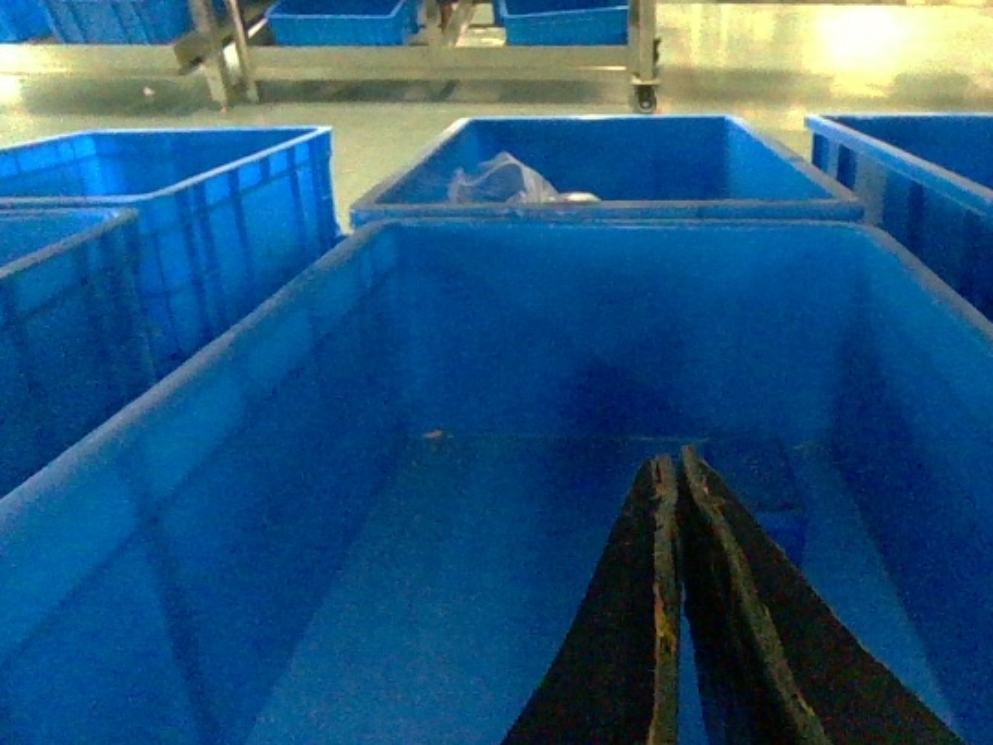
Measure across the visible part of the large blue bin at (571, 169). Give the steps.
Physical size: about 34.0 cm
Edges: (406, 171), (813, 167)
Size in pixels = sqrt((813 - 406)^2 + (171 - 167)^2) = 407 px
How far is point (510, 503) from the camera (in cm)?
45.7
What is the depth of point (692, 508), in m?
0.091
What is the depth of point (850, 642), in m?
0.069
